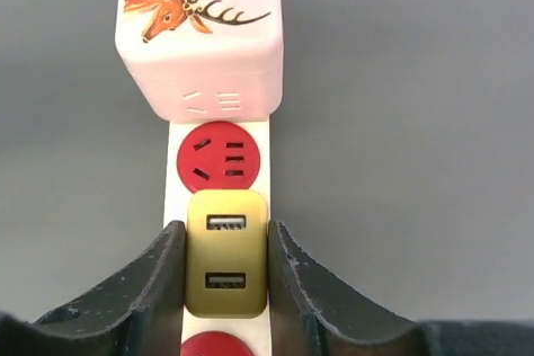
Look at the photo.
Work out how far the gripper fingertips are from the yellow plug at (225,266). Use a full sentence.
The separation between the fingertips and the yellow plug at (225,266) measures 1.4 centimetres.
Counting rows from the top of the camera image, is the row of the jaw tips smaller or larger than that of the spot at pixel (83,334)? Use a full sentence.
The row number is smaller for the jaw tips.
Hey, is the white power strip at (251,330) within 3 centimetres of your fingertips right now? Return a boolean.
false
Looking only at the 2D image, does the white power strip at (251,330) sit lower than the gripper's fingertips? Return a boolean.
True.
